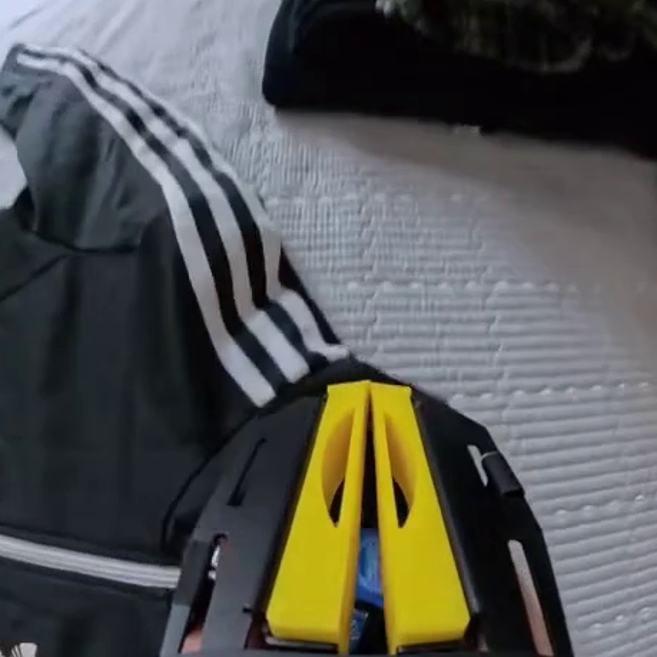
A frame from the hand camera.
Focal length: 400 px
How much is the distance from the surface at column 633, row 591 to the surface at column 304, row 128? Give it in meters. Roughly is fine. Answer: approximately 0.36m
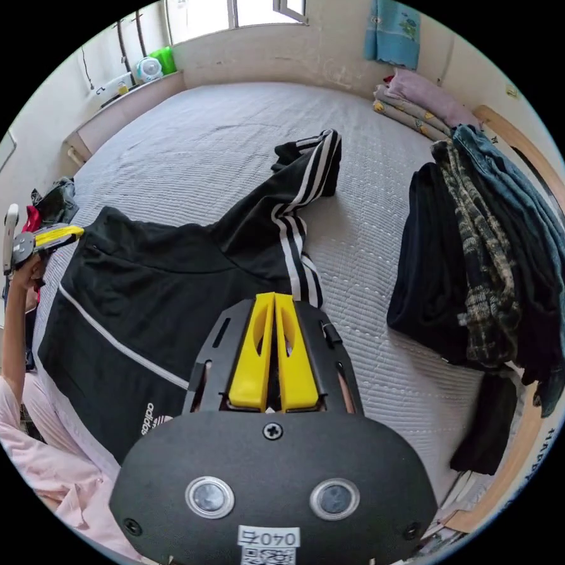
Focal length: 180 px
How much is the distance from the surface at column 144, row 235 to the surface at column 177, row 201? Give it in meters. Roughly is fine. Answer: approximately 0.10m
